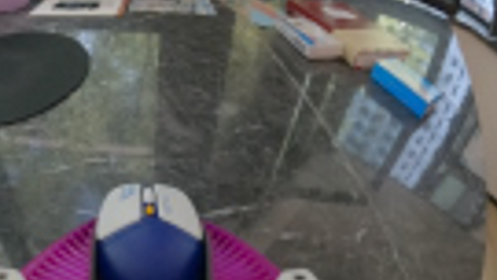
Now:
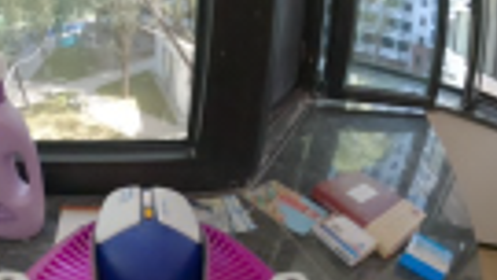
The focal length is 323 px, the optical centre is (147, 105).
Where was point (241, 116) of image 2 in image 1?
out of view
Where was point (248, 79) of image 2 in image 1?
out of view
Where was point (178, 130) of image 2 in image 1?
out of view
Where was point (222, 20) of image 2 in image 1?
out of view
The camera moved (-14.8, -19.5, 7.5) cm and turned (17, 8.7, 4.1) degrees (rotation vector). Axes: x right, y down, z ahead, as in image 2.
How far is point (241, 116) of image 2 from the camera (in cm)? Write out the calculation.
In image 1: out of view, so can't triangulate
Depth: about 52.4 cm
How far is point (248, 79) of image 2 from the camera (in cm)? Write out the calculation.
In image 1: out of view, so can't triangulate
Depth: about 49.6 cm
